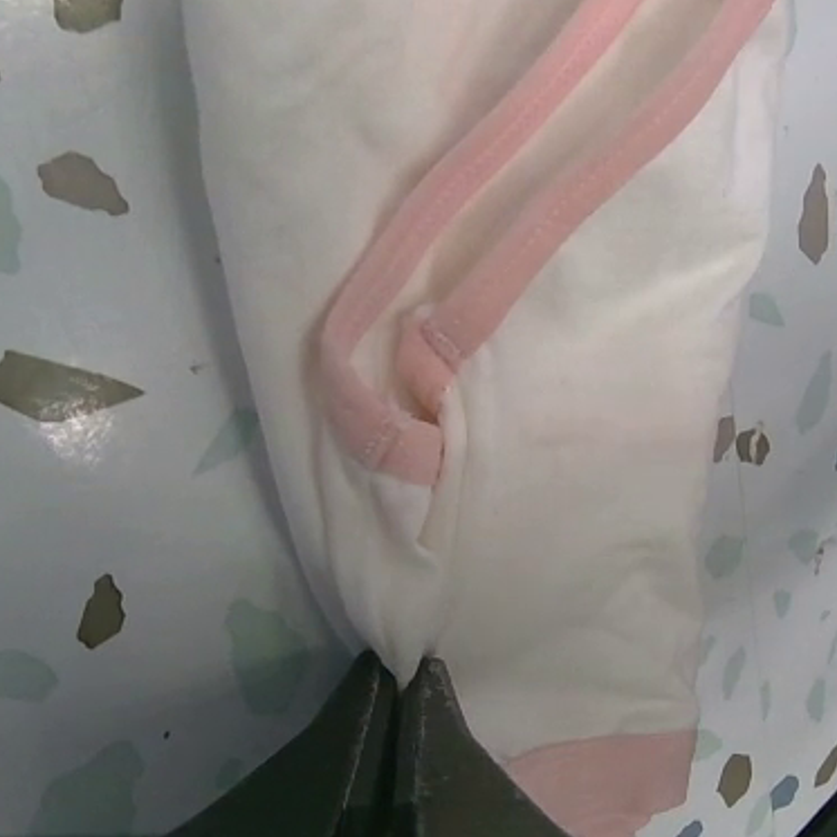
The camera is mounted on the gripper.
What lateral offset do the fingertips have to make up to be aligned with the fabric near 488,194 in millimetres? Tell me briefly.
Answer:
Roughly 14 mm to the right.
By how much should the gripper move forward to bring its tips level with the fabric near 488,194 in millimetres? Tell me briefly.
Answer:
37 mm ahead.
